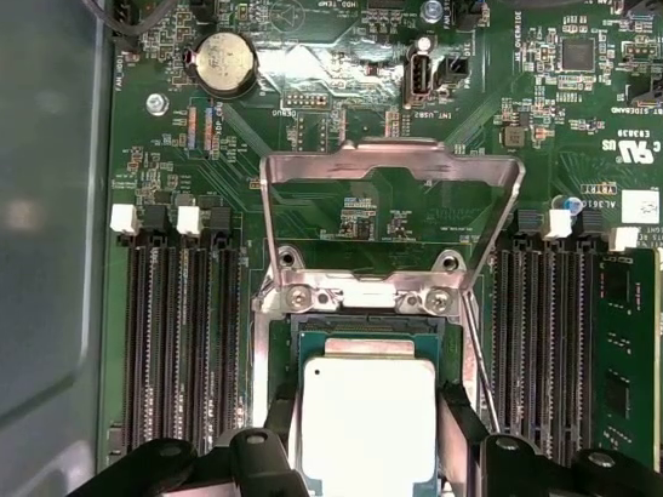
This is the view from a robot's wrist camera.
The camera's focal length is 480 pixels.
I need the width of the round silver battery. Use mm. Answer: 24 mm
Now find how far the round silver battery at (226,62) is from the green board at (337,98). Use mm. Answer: 40 mm
